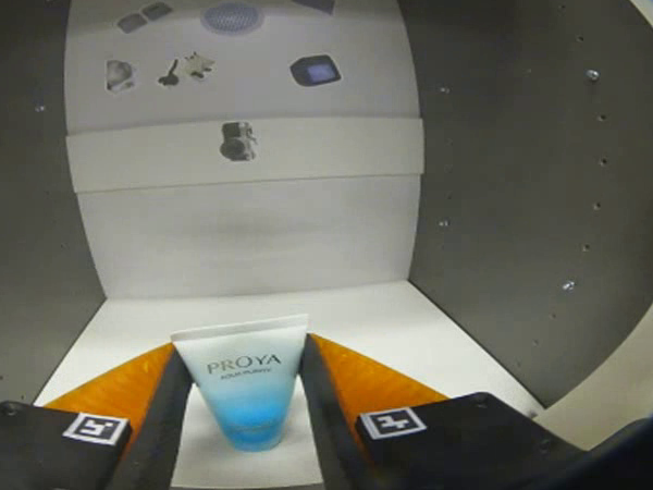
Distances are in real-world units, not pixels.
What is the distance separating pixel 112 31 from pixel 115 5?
0.04m

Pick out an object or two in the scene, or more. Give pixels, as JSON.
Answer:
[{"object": "white tube", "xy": [246, 382]}]

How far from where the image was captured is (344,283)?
0.41 m

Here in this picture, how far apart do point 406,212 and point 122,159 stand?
1.000ft

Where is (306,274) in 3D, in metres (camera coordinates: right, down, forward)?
(-0.021, 0.038, 0.391)

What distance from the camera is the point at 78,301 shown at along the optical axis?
0.28 m

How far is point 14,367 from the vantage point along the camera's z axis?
16.3 centimetres

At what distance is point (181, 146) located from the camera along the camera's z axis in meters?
0.31

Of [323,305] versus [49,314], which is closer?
[49,314]

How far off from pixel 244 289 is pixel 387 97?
28.2cm

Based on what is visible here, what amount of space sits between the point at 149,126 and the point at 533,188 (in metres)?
0.33

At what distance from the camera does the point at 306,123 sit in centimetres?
33.2

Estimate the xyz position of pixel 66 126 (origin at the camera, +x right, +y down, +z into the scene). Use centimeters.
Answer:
(-25.2, -13.5, 26.7)

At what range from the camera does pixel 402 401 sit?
3.89 inches

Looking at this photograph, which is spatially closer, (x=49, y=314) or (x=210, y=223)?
(x=49, y=314)

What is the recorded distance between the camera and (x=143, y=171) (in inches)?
12.09

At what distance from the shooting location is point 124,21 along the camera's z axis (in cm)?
24.5
